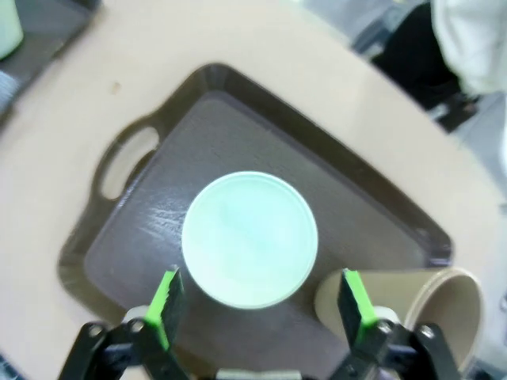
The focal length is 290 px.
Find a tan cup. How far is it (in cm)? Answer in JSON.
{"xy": [444, 297], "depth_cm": 18.1}
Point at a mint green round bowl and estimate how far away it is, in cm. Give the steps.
Location: (250, 237)
Edges: (249, 172), (249, 308)
Size in the image = 308 - 172 = 136 px
Real size ≈ 11.2 cm
Distance from the camera = focal length × real size / size in the image = 290 × 11.2 / 136 = 23.9 cm
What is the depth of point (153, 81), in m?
0.292
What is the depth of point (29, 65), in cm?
26.3
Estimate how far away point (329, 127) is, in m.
0.322
